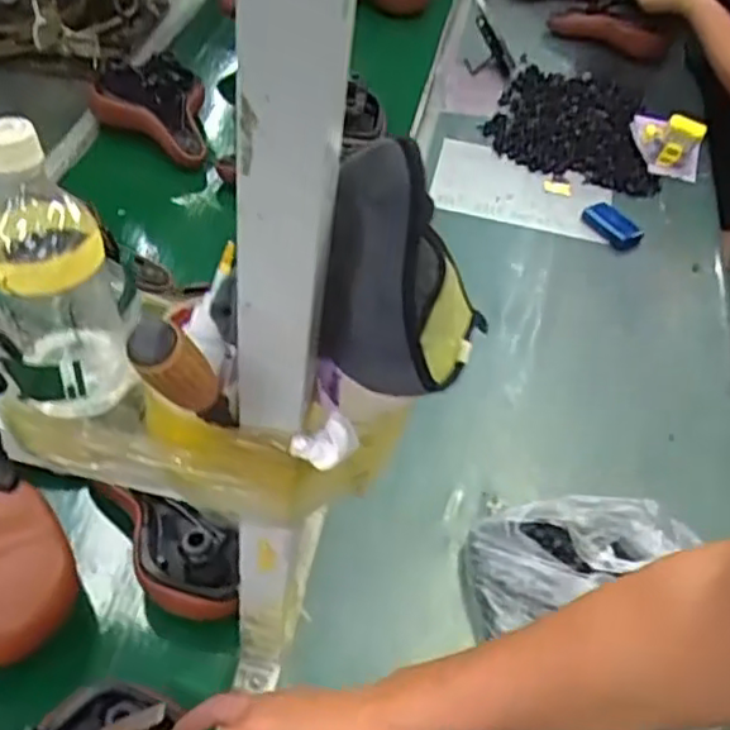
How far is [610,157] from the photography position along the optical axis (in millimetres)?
1437

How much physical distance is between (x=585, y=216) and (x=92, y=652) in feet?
3.186

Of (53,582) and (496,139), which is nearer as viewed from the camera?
(53,582)

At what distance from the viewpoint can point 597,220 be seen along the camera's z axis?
1.332 meters

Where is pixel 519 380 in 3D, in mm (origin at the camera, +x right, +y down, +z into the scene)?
(205, 21, 1085)

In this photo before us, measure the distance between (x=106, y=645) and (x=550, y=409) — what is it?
0.608 metres

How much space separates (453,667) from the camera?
535mm

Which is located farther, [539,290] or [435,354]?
[539,290]

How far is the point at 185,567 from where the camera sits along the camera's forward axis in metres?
0.777

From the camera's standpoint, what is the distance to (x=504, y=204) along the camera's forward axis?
1.359 m

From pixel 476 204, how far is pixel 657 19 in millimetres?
793

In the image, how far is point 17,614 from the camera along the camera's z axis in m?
0.722

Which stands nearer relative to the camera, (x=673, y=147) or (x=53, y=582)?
(x=53, y=582)

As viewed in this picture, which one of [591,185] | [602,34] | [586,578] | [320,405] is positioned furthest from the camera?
[602,34]

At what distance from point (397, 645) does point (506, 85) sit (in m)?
1.244

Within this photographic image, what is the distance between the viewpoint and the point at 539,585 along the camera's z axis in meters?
0.800

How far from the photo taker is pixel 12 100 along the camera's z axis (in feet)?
5.307

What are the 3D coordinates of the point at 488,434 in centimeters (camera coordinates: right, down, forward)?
(15.6, 8.9, 102.7)

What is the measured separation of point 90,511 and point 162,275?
38.3cm

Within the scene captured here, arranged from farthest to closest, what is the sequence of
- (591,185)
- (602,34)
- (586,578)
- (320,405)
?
(602,34) > (591,185) > (586,578) > (320,405)

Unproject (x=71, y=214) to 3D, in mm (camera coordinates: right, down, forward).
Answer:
(-168, -86, 463)

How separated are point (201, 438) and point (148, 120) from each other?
100.7 centimetres

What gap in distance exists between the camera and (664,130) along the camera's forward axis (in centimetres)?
144.9
